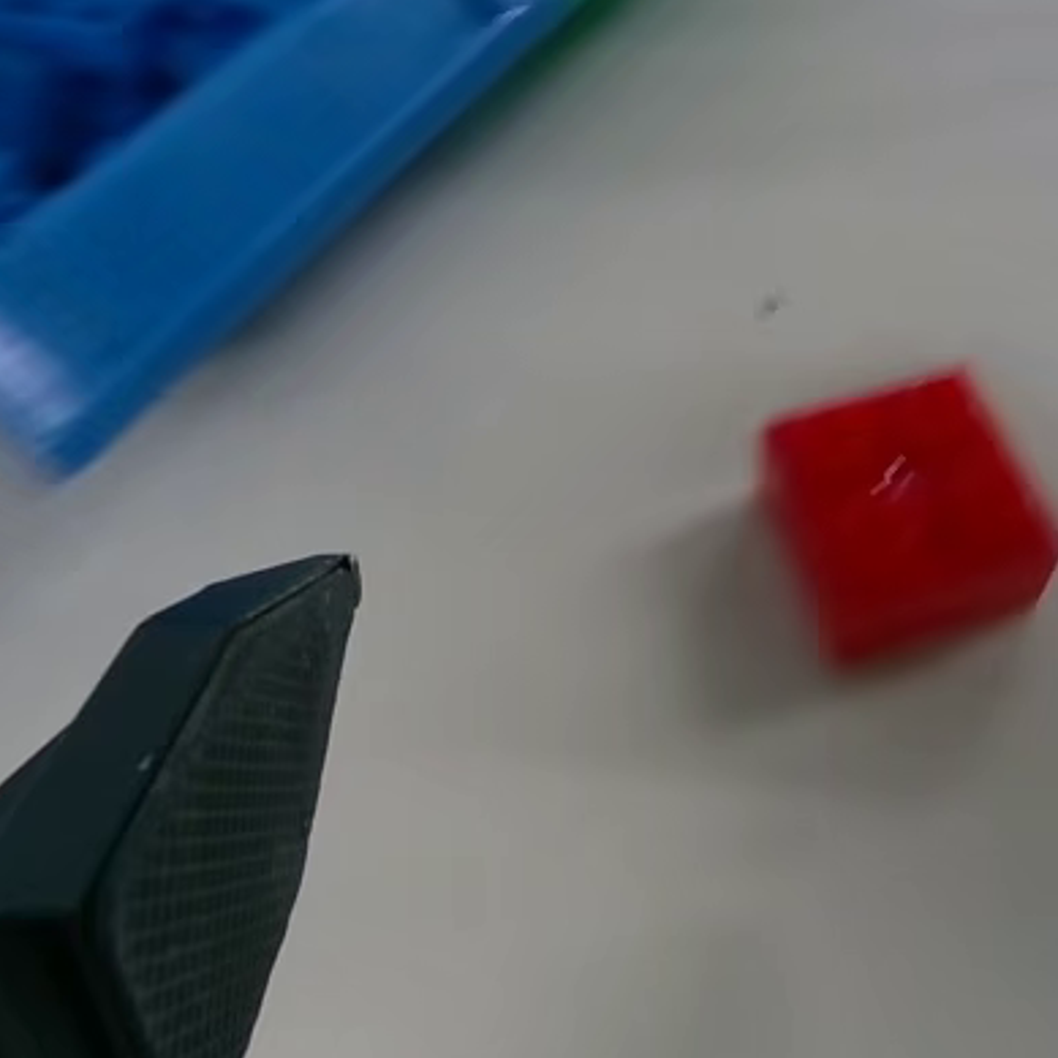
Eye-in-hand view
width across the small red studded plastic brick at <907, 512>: 33 mm
